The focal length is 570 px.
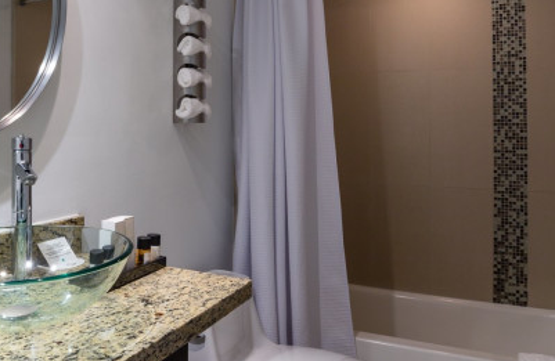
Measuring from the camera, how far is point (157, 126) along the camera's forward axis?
6.85ft

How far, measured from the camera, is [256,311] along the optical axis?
2.53 meters

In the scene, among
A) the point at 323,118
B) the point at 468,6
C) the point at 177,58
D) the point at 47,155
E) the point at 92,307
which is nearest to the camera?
the point at 92,307

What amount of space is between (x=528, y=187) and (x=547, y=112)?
42 cm

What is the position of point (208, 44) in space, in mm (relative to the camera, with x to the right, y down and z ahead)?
(-287, -562, 2298)

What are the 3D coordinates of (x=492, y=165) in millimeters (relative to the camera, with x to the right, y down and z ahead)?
(1177, -100, 3344)

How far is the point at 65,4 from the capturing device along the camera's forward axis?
153 cm

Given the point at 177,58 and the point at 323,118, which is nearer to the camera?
the point at 177,58

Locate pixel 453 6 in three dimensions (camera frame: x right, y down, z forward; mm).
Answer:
(993, -1002, 3298)

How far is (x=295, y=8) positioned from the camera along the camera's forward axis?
2.52 m

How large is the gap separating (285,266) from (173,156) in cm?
75

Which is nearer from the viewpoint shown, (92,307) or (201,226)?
(92,307)

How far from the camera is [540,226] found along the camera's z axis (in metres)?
3.32

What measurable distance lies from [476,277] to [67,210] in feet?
8.25

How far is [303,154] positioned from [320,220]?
31 centimetres

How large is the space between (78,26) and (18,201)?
63cm

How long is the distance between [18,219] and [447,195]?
2.66 meters

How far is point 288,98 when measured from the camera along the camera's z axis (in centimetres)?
251

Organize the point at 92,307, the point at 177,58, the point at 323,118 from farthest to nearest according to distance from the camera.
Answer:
the point at 323,118, the point at 177,58, the point at 92,307

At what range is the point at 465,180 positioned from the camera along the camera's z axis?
3.39 meters

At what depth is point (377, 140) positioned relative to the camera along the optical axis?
352 cm

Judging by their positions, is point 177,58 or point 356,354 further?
point 356,354

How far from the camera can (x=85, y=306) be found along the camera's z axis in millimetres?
1110
